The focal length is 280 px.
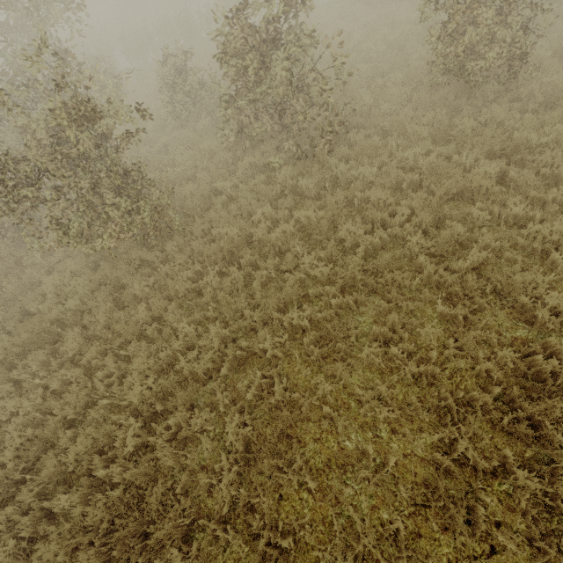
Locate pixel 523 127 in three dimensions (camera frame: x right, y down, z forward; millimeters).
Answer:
(5065, -3226, 5883)

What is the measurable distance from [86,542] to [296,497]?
3007 millimetres

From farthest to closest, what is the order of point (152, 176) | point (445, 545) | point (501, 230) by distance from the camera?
1. point (152, 176)
2. point (501, 230)
3. point (445, 545)

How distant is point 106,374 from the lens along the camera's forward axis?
560 cm

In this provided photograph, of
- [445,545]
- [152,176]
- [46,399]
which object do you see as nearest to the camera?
[445,545]

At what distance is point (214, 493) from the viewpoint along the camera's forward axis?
405 cm

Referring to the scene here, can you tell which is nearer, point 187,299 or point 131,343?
point 131,343

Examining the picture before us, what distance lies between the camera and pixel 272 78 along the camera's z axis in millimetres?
6621

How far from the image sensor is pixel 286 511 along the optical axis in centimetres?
381

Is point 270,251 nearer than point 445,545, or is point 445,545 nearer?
point 445,545

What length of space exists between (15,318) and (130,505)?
20.0 feet

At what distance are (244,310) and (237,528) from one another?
3.24 meters

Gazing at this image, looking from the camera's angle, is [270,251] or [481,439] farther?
[270,251]

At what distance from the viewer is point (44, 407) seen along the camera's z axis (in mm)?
5500

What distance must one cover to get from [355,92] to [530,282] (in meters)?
7.74

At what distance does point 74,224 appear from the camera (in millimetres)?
5535

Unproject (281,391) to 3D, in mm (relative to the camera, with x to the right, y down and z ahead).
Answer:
(-7, 1655, 4254)

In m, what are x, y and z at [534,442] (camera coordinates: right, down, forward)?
(3.22, 2.06, 3.58)

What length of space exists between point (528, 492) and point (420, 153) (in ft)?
22.8

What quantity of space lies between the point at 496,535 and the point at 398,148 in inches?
302

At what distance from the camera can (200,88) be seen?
10.1 m

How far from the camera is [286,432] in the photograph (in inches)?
171

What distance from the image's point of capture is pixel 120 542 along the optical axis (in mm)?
3570
